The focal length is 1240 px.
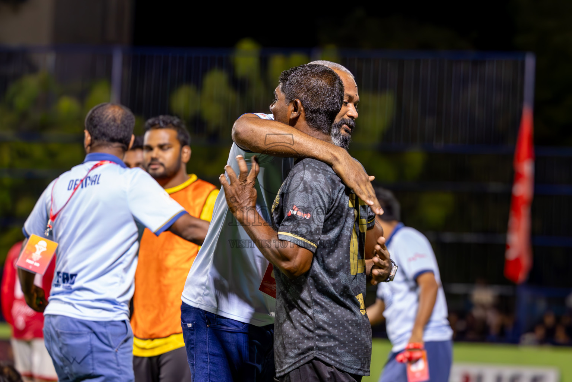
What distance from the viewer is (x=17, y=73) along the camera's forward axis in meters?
22.9

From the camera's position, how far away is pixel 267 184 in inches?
206

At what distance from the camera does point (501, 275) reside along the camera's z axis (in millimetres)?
20375

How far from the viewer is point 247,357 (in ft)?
17.2

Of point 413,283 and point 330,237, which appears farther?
point 413,283

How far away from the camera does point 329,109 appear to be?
4.57 meters

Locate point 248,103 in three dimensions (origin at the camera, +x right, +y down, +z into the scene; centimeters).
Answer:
(-66, -153, 2167)

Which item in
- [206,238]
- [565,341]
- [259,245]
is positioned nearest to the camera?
[259,245]

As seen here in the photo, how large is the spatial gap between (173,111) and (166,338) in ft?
47.0

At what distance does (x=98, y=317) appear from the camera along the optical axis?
19.5ft

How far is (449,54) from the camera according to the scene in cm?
2019

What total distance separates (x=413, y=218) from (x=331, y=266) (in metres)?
17.6

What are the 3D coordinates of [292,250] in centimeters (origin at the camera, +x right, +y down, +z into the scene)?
(2, 19, 410)

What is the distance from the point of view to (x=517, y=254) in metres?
18.8

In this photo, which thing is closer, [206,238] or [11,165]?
[206,238]

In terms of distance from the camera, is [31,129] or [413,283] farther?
[31,129]

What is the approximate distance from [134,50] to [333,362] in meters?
19.2

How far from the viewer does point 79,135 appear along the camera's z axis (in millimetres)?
22125

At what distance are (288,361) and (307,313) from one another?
0.18m

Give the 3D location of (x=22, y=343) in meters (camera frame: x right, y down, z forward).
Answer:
(-2.24, 1.29, 10.57)

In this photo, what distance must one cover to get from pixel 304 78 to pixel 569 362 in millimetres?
10447

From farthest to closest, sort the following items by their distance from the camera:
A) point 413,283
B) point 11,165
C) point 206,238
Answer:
point 11,165 → point 413,283 → point 206,238

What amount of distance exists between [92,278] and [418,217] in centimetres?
1610
